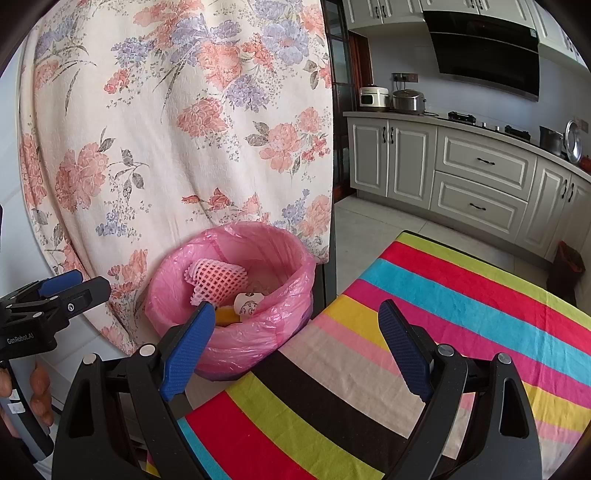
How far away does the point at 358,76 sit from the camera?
171.9 centimetres

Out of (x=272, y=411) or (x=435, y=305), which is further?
(x=435, y=305)

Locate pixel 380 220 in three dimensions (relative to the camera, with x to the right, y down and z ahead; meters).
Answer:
(0.646, -0.181, 1.676)

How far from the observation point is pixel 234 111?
0.365 meters

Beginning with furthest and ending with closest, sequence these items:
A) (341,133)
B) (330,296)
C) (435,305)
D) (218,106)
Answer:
(341,133), (330,296), (218,106), (435,305)

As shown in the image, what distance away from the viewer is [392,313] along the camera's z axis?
0.097m

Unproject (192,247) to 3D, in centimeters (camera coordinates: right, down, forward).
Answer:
(-18.5, 0.6, 37.9)

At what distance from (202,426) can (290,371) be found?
0.433 feet

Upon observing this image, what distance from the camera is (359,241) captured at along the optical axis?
1489 millimetres

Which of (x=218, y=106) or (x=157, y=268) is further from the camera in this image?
(x=157, y=268)

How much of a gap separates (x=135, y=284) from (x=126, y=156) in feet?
0.694

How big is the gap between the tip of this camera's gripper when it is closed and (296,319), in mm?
143

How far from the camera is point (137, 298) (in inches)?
12.26

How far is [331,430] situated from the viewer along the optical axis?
0.574ft

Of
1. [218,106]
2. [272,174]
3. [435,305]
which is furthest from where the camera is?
[272,174]

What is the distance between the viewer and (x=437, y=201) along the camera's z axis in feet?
4.661

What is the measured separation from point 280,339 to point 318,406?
9.7 cm

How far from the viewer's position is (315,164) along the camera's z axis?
548 millimetres

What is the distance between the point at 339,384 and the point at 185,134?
1.399 ft

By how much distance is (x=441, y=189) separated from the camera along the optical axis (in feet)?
4.457

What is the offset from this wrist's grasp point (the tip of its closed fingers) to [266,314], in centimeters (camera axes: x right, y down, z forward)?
(-3.2, 3.7, 9.9)

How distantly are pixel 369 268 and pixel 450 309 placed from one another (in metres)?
0.159

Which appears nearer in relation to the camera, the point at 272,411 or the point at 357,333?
the point at 272,411

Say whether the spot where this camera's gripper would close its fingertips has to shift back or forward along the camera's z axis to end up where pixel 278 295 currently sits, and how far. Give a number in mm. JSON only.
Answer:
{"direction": "forward", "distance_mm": 116}

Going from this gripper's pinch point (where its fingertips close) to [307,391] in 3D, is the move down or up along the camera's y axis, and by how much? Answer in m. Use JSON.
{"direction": "down", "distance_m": 0.130}

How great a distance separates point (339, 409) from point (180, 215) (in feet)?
1.294

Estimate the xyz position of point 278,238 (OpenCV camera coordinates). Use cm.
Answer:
(-3.0, -0.9, 37.9)
